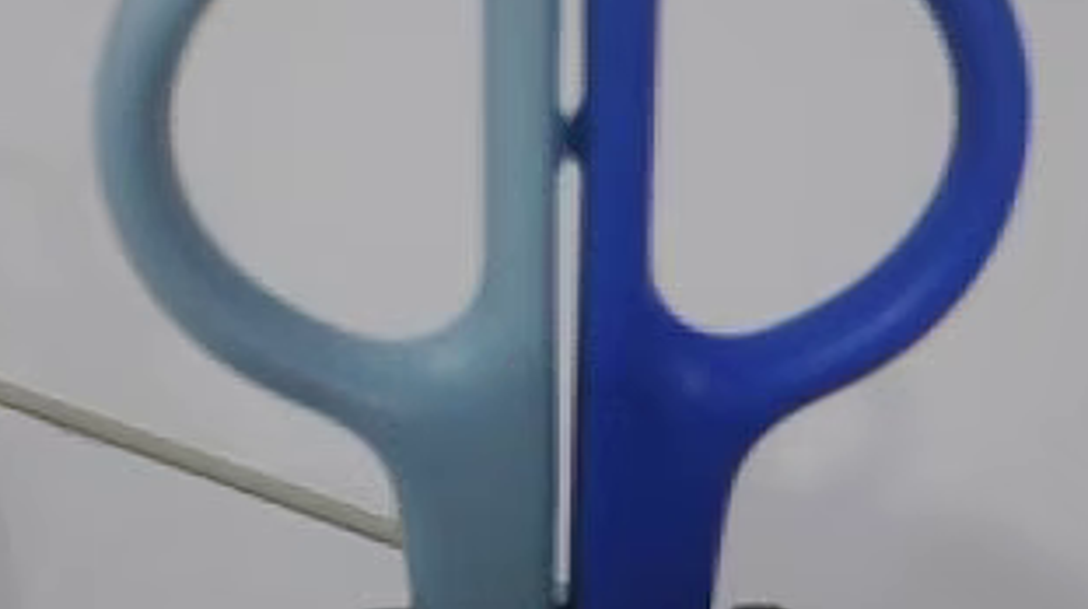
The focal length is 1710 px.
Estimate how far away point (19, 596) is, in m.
0.295
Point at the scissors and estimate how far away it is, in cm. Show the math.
Location: (676, 400)
Edge pixels: (131, 260), (984, 260)
Size in pixels = 984 - 131 = 853 px
Actual size ≈ 5.2 cm
Depth = focal length × actual size / size in pixels = 1710 × 5.2 / 853 = 10.4 cm
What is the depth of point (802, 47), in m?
0.381
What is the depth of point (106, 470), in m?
0.312
